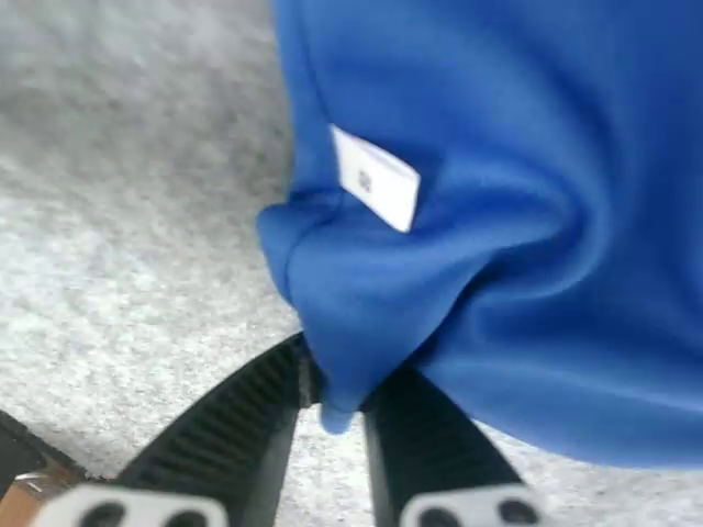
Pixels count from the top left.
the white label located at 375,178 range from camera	9 centimeters
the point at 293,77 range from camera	8 centimeters
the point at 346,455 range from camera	17 centimeters
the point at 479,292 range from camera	10 centimeters
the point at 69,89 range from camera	9 centimeters
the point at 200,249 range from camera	11 centimeters
